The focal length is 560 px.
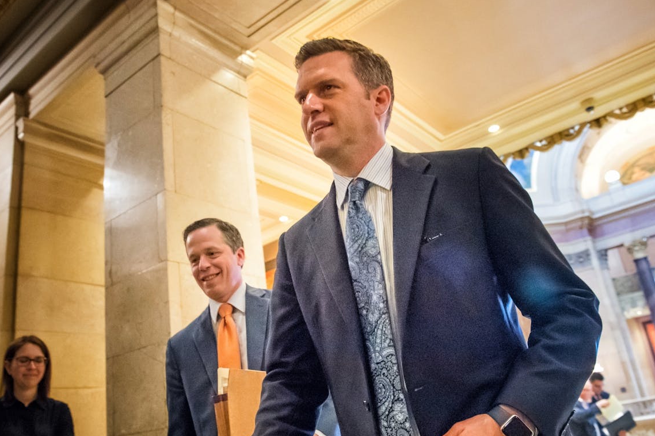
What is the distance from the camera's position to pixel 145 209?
381 centimetres

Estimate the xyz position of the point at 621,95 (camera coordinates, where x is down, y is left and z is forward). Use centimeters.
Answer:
(-159, -381, 735)

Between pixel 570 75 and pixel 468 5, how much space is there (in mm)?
2170

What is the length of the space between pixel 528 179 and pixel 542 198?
0.99 meters

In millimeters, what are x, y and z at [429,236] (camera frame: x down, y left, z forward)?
(37, -207, 1149)

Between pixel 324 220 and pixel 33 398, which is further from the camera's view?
pixel 33 398

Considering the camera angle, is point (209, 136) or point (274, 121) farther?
point (274, 121)

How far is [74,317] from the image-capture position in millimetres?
5454

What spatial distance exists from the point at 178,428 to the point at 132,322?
1529mm

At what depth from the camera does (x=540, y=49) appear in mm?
6523

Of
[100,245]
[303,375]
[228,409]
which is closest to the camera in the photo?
[303,375]

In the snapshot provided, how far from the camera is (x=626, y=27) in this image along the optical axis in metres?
6.38

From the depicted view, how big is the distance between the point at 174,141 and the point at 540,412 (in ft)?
11.2

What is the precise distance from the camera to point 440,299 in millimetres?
1090

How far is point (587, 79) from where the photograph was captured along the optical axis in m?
7.10

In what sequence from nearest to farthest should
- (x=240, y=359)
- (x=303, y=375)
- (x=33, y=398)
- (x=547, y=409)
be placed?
(x=547, y=409) → (x=303, y=375) → (x=240, y=359) → (x=33, y=398)

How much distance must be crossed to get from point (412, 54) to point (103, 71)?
334 cm

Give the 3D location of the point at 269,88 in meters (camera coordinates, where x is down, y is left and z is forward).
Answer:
(-1.45, 0.66, 6.31)

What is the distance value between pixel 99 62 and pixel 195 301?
7.85 ft

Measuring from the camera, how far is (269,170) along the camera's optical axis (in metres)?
7.82

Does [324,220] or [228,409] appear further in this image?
[228,409]

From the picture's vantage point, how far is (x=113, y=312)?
381 centimetres

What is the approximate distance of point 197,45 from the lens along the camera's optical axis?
4.43 meters
